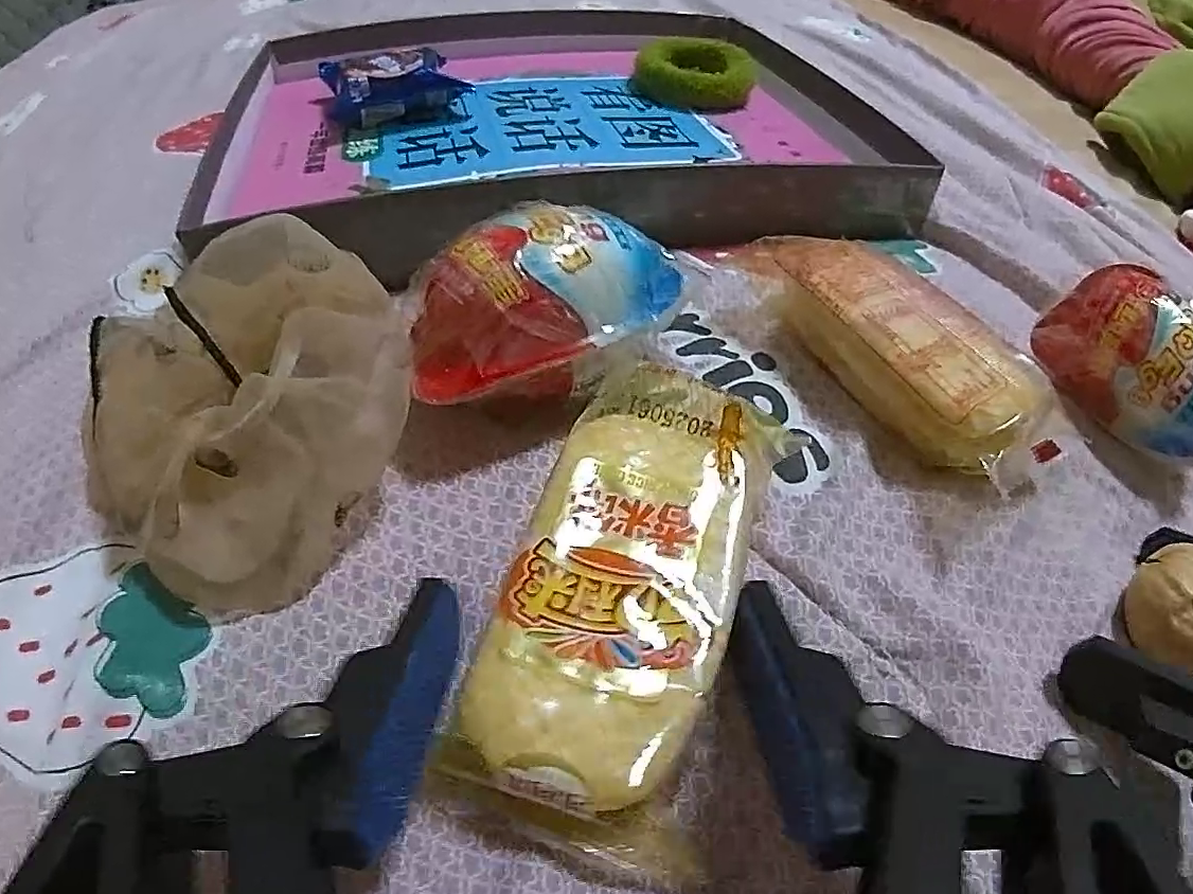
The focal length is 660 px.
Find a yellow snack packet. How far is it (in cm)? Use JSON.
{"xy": [597, 662], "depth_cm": 9.8}
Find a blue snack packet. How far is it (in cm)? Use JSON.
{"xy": [402, 84], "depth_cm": 27.3}
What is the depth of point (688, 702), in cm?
9.6
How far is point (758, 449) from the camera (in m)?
0.131
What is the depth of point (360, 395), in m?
0.129
